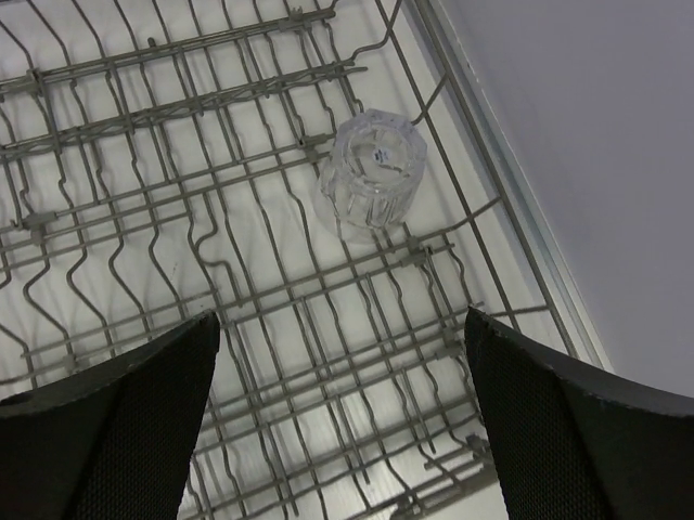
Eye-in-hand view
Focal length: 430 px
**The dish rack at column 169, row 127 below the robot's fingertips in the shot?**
No.

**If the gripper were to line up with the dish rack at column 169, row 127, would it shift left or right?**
Left.

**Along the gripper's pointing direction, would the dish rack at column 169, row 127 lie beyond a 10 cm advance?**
Yes.

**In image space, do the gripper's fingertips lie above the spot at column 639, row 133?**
No.

